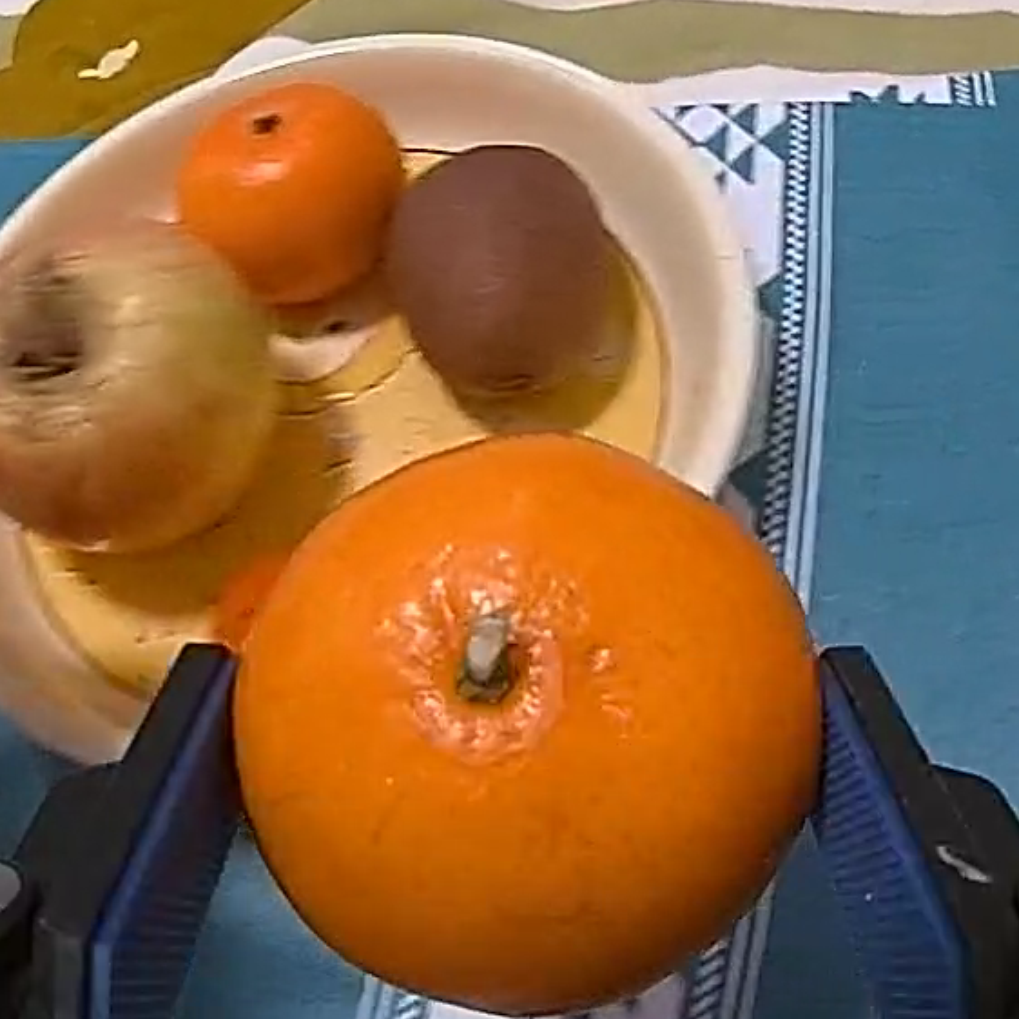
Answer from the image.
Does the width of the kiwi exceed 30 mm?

Yes

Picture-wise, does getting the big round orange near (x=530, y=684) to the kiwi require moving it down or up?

Up

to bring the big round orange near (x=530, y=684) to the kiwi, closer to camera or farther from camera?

Farther

